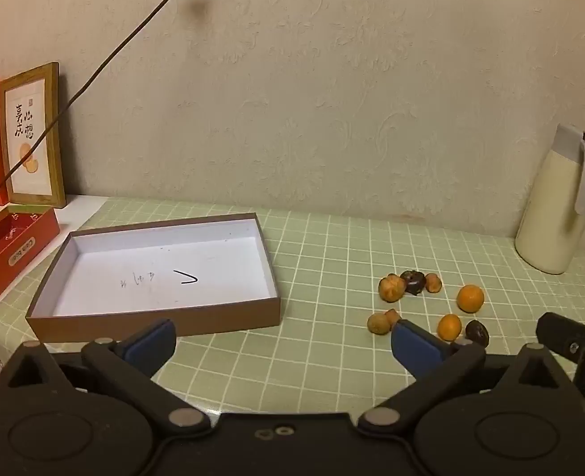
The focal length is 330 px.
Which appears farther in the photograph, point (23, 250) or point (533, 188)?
point (533, 188)

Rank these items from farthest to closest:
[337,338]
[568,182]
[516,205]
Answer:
1. [516,205]
2. [568,182]
3. [337,338]

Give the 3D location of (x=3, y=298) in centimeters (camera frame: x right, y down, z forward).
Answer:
(-46.1, 9.4, 37.3)

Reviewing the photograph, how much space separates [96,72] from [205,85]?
207 mm

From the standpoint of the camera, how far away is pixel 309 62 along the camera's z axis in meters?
0.512

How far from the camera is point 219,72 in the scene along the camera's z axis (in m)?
0.538

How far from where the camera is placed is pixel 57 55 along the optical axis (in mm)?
529

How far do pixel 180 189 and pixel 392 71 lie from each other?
47.9cm

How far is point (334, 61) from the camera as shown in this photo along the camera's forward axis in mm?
506

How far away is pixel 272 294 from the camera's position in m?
0.405

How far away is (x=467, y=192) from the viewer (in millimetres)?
582

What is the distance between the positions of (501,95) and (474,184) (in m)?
0.183

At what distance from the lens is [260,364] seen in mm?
339

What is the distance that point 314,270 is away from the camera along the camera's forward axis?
0.488m

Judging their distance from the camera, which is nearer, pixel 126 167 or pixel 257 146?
pixel 257 146

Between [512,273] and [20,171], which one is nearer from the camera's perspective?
[512,273]

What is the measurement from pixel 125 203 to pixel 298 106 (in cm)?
40.8

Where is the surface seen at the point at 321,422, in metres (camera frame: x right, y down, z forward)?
(0.006, 0.037, 0.060)

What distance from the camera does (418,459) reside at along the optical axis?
0.047 metres

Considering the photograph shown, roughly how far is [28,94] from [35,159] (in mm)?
162

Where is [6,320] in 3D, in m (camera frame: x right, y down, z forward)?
(-0.413, 0.119, 0.337)

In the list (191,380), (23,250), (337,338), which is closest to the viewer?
(191,380)

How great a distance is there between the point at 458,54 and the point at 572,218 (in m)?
0.344
